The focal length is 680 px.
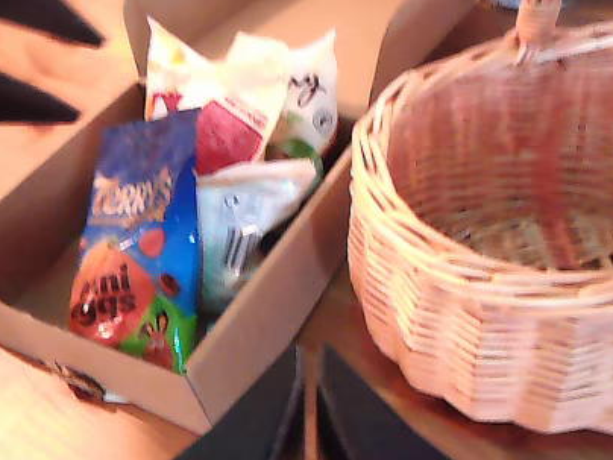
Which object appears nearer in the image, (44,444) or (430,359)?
(430,359)

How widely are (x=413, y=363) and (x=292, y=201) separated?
4.34 inches

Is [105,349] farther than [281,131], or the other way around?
[281,131]

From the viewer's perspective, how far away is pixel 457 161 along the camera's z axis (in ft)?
1.28

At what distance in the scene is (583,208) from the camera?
1.370 feet

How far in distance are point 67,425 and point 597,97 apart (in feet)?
1.12

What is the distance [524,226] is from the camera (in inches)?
16.78

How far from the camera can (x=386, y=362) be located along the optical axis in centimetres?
37.6

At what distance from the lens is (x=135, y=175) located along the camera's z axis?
1.320ft

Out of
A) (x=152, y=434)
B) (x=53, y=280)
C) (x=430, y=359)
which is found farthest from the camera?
(x=53, y=280)

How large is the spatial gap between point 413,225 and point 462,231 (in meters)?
0.15

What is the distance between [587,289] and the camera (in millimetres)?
249

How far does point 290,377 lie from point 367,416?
1.8cm

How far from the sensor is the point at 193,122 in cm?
40.1

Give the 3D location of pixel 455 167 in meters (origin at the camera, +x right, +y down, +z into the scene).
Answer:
(0.085, -0.036, 0.393)

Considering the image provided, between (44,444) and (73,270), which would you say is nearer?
(44,444)

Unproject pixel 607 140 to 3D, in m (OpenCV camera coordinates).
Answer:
(0.168, -0.050, 0.386)

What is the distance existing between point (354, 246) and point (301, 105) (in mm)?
111

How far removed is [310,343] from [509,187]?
0.501 feet

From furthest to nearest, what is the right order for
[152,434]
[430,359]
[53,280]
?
1. [53,280]
2. [152,434]
3. [430,359]

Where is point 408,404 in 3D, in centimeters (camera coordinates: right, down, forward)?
(5.3, 9.0, 35.6)

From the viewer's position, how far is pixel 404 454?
89 mm

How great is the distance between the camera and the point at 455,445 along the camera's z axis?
0.34 m
